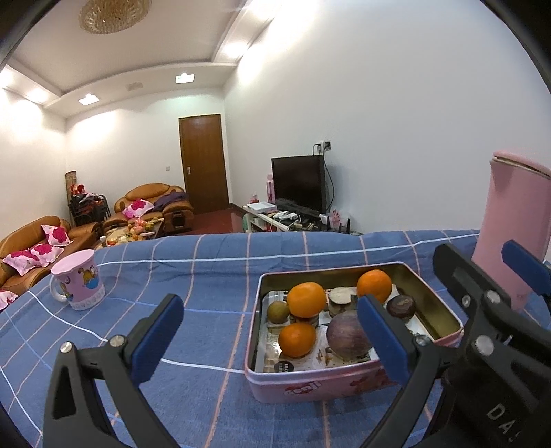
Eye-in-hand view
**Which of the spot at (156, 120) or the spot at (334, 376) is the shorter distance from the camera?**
The spot at (334, 376)

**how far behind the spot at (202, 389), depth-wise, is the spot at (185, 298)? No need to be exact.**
14 cm

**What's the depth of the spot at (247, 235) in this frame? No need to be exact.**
35 cm

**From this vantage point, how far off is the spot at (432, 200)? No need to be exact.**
86 cm

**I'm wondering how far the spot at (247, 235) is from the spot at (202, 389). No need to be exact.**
25 cm

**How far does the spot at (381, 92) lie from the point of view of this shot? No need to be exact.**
93 cm

